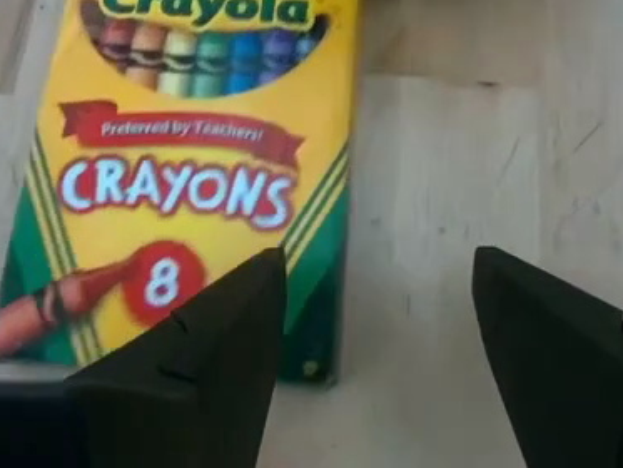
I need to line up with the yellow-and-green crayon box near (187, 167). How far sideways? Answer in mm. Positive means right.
-43
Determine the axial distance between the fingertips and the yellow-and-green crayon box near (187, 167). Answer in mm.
16
